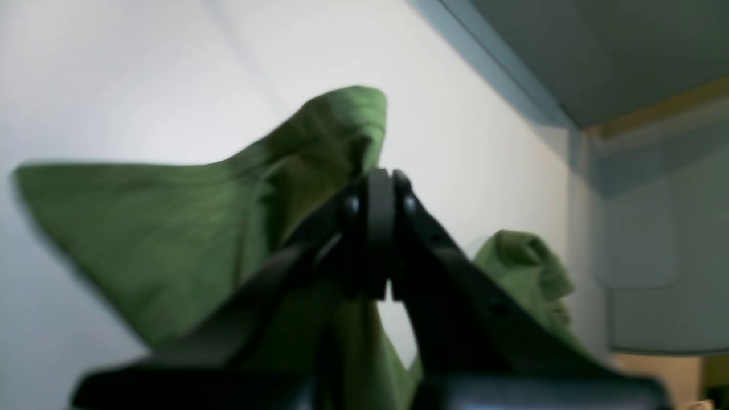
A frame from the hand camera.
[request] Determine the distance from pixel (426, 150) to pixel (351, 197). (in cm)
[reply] 26.0 cm
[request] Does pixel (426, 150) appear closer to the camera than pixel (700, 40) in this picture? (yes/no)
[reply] yes
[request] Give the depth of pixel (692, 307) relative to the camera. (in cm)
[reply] 45.3 cm
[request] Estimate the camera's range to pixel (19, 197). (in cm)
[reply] 16.1 cm
